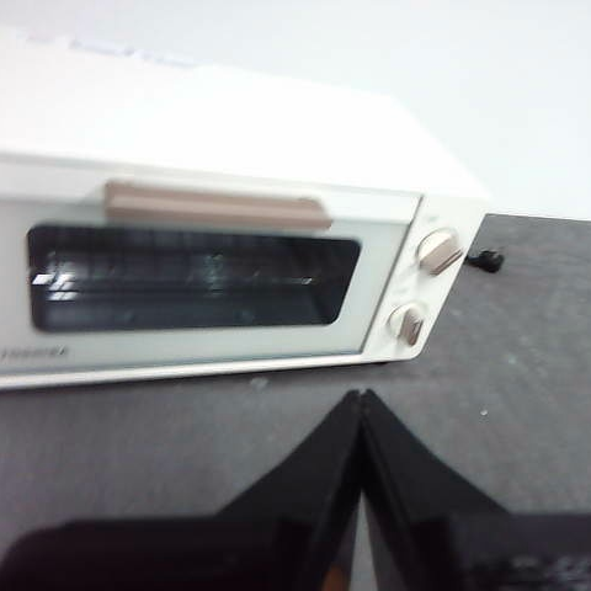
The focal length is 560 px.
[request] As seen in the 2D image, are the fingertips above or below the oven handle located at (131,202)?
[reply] Below.
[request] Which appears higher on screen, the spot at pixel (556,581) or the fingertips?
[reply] The fingertips.
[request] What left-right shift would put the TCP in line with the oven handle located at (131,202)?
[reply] 0.128 metres left.
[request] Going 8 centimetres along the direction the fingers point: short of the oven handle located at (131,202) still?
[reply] Yes.
